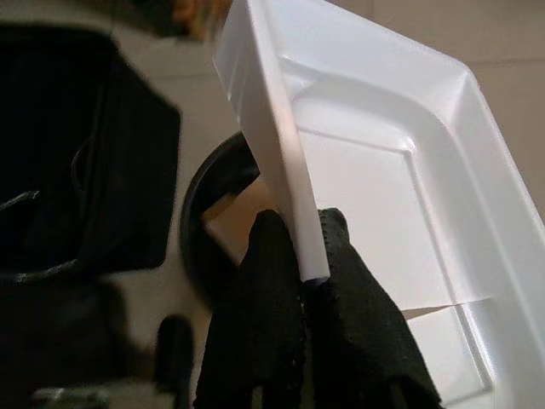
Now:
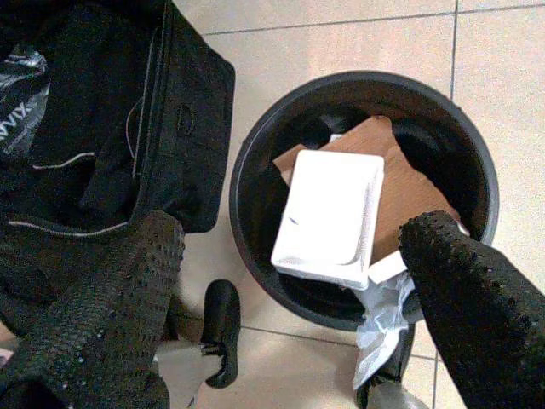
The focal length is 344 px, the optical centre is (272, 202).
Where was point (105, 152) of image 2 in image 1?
[49, 191]
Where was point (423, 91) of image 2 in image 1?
hidden
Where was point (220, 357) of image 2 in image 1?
[173, 397]
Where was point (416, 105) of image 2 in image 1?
hidden
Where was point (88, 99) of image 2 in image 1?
[31, 141]
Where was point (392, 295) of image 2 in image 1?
hidden
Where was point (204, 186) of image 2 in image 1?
[153, 223]
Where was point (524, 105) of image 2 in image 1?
hidden
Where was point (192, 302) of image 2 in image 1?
[141, 343]
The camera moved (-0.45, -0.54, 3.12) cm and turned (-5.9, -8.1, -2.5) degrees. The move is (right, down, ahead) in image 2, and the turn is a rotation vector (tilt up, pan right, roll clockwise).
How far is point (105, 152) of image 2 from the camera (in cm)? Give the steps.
In image 1: (49, 191)
Lens distortion: small
Without the rotation = (49, 191) rotated by (5.9, 8.1, 2.5) degrees = (112, 149)
Disparity in x = 112 - 105 = 7 px, too small to triangulate
Depth by eye: about 45.3 cm
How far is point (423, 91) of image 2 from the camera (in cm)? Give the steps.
In image 1: hidden, so can't triangulate
Depth by eye: about 30.7 cm
